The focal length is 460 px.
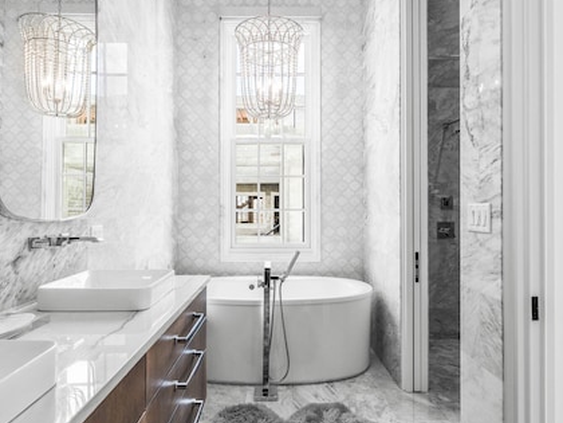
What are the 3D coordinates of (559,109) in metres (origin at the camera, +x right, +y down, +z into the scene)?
(0.82, -0.30, 1.38)

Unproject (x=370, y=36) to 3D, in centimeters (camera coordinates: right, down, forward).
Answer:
(70, -137, 364)

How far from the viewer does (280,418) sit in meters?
2.47

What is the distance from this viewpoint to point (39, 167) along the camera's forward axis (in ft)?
5.54

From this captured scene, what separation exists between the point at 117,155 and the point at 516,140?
78.5 inches

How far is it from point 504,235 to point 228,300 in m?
1.91

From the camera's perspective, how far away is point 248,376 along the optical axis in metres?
2.98

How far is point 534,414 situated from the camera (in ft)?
4.44

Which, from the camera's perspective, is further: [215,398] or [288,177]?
[288,177]

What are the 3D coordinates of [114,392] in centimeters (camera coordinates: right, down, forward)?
(-37, 40, 103)

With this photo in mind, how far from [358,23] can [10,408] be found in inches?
155

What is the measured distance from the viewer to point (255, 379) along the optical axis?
2.98 meters

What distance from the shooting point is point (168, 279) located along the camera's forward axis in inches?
75.7

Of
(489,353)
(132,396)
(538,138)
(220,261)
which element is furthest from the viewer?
(220,261)

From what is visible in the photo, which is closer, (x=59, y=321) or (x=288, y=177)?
(x=59, y=321)

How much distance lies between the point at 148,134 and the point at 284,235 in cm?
151

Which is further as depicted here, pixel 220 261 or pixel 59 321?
pixel 220 261

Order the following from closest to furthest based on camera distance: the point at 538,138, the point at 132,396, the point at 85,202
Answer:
the point at 132,396
the point at 538,138
the point at 85,202

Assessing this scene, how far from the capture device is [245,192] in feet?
13.4

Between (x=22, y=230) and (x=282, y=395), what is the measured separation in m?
1.82

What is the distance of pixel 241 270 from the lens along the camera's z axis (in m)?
3.95

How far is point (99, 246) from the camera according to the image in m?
2.33

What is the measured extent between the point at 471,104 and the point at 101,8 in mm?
1834
